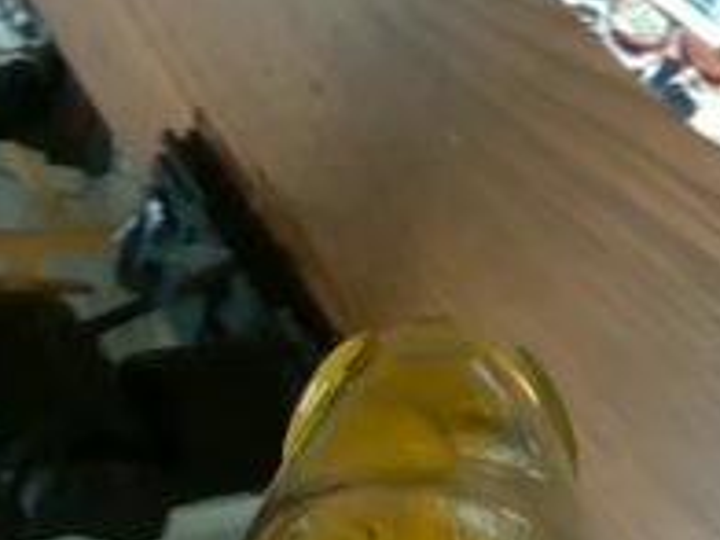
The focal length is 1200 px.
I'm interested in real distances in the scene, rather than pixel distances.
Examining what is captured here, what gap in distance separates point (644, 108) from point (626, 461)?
11.4 centimetres

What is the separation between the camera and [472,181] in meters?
0.43

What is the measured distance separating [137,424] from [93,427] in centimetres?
2.0

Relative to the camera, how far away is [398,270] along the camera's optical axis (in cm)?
47.1

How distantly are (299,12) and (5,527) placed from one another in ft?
0.79

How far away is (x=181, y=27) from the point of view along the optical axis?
597 millimetres

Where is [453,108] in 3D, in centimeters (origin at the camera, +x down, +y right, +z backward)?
(-5.9, 3.5, -43.7)

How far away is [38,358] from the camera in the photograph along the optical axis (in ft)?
1.37

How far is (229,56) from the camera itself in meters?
0.56

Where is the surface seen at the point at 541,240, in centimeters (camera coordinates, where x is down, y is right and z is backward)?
(-1.0, 6.3, -40.6)

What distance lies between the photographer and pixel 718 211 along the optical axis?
345 millimetres

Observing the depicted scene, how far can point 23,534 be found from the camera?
0.42 metres

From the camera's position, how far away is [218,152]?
1.903 ft

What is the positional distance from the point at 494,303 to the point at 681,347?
0.09 metres

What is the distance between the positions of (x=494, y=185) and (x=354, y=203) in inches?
3.38

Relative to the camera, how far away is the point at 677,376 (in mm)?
362

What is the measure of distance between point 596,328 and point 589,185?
4.7cm

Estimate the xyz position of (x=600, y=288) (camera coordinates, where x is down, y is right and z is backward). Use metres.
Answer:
(0.006, 0.079, -0.385)
